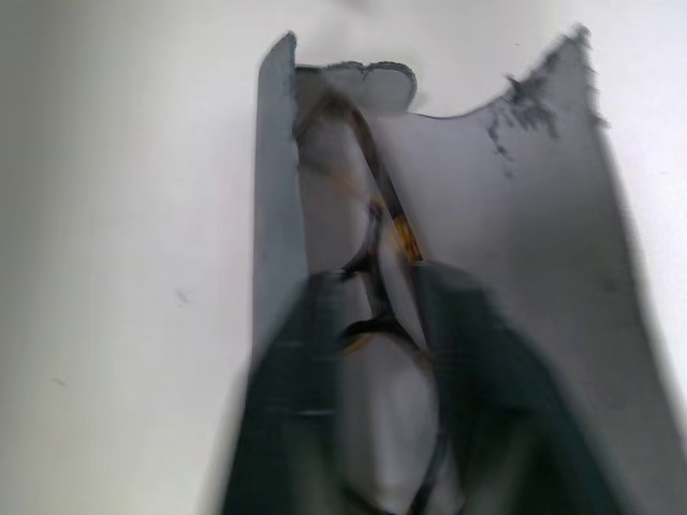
The point at (x=190, y=268) lies at roughly 13.3 centimetres from the camera.
Looking at the point at (x=365, y=335) and the point at (x=466, y=323), the camera sits closer to the point at (x=466, y=323).
The distance from the camera to the point at (x=367, y=147) is 14.4 centimetres.
Ranking the point at (x=309, y=293) and the point at (x=201, y=248) by depth, the farther comes out as the point at (x=201, y=248).
